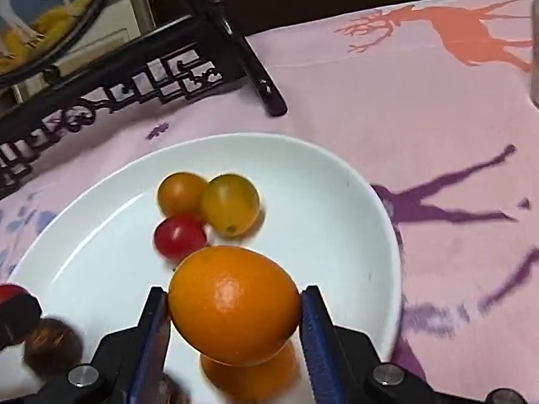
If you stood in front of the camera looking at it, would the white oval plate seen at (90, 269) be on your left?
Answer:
No.
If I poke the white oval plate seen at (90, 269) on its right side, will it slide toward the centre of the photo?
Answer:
No.
